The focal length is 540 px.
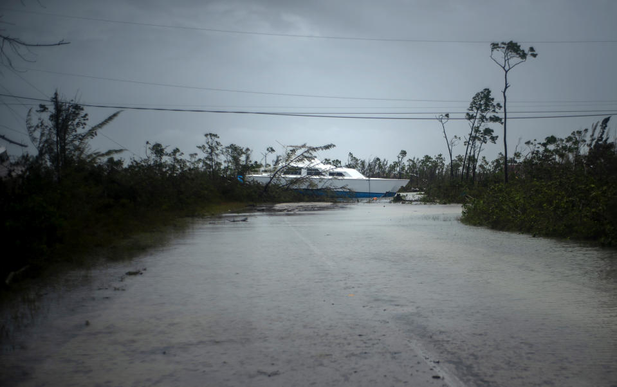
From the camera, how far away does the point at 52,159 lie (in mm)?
16469

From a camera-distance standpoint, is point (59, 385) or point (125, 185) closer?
point (59, 385)

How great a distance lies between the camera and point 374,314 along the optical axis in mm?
5613

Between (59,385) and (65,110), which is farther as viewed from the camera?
(65,110)

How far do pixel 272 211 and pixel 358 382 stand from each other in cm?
2492

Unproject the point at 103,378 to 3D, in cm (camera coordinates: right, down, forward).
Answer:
(-147, 133, 387)

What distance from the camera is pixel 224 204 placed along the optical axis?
35.3 meters

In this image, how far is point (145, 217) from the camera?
18.1 metres

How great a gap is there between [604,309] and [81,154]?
1616 centimetres

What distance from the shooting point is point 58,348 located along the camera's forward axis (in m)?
4.55

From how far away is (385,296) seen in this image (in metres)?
6.53

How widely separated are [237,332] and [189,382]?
124 cm

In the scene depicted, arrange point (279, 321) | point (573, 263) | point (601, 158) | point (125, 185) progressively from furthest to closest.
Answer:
point (125, 185) → point (601, 158) → point (573, 263) → point (279, 321)

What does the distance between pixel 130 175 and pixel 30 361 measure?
17.4 meters

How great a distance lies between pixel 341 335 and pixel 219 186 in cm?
3342

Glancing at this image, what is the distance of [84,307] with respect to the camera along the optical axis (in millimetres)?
6105

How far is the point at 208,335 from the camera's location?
16.2ft

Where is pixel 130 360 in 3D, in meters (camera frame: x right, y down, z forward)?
(-1.40, 1.32, 4.24)

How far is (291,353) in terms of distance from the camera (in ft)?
14.3

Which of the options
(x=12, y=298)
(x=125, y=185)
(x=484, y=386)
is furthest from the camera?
(x=125, y=185)

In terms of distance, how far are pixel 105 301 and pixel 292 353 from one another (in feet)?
10.1

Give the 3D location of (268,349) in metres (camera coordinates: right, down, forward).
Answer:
(-0.33, 1.30, 4.48)

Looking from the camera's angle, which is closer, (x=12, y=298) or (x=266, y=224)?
(x=12, y=298)
